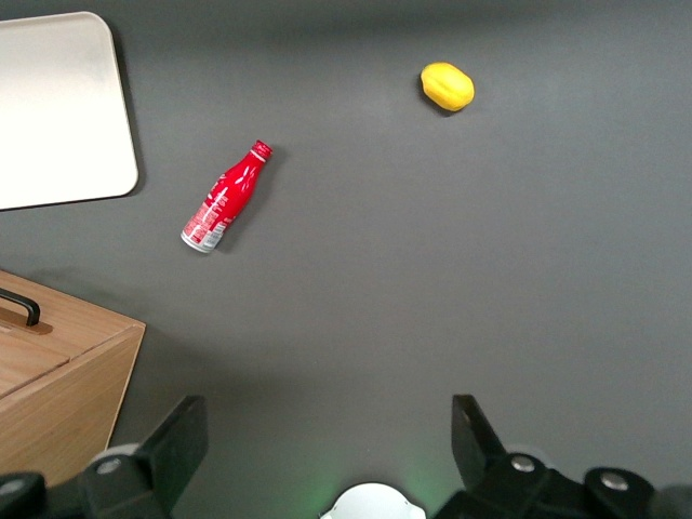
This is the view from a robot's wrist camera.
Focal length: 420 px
gripper aperture needed for the coke bottle?

5.1 cm

From the camera's point of view, is the coke bottle or the wooden drawer cabinet farther away?

the coke bottle

Let me know the depth of the yellow lemon.

58.3 cm

How far off is the beige tray from whoever took this picture?

63.3 cm

What is the real-world size of the coke bottle at its longest?

19.1 cm

